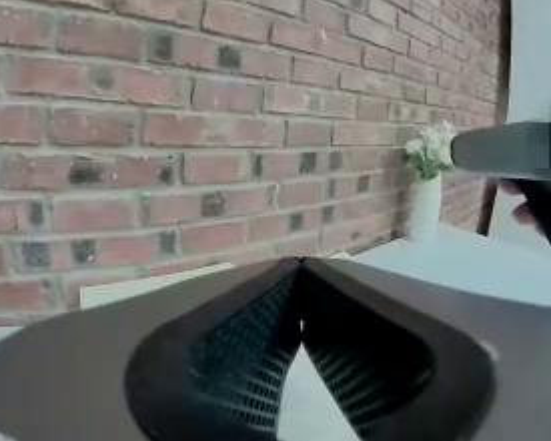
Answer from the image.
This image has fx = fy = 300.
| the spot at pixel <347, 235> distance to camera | 0.738 metres. |
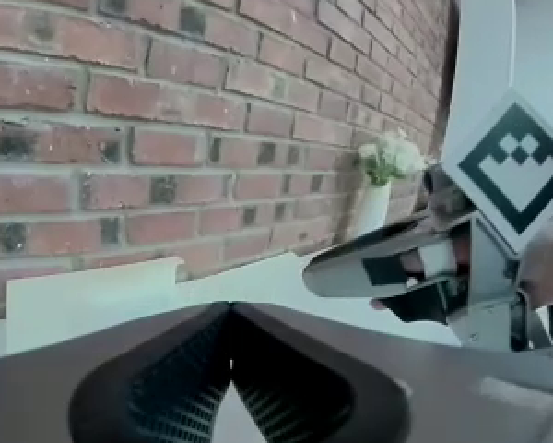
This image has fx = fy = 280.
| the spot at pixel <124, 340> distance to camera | 0.076 metres. |
